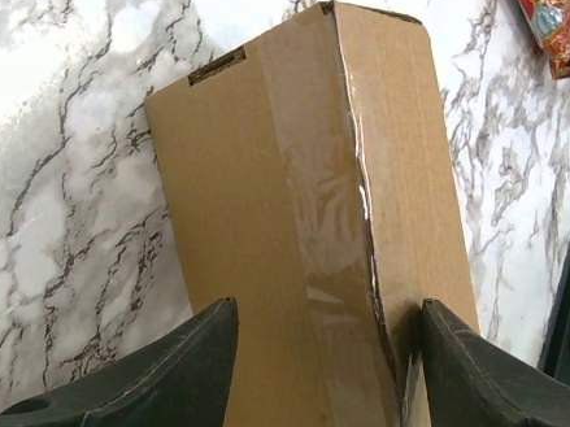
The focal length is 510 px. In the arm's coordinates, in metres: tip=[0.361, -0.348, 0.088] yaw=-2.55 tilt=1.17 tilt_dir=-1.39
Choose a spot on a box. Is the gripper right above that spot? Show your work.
Box: pixel (301, 144)
Going straight down, the gripper lands at: (325, 311)
Offset right in the image ≈ -0.013 m
Offset up in the image ≈ 0.046 m
Image right, in the arm's axes = (cos(yaw), sin(yaw)) = (cos(-2.55), sin(-2.55)) = (-0.830, -0.558)
Image up, in the arm's axes = (-sin(yaw), cos(yaw)) = (0.558, -0.830)
Move = offset right * image right + offset up * image up = -0.013 * (-0.830, -0.558) + 0.046 * (0.558, -0.830) = (0.036, -0.031) m
Goal = tip + move = (0.361, -0.348) + (0.036, -0.031) = (0.397, -0.379) m
Length of the move = sqrt(0.036^2 + (-0.031)^2) = 0.048 m
Lined up (within 0.02 m)? 0.048 >= 0.02, so no
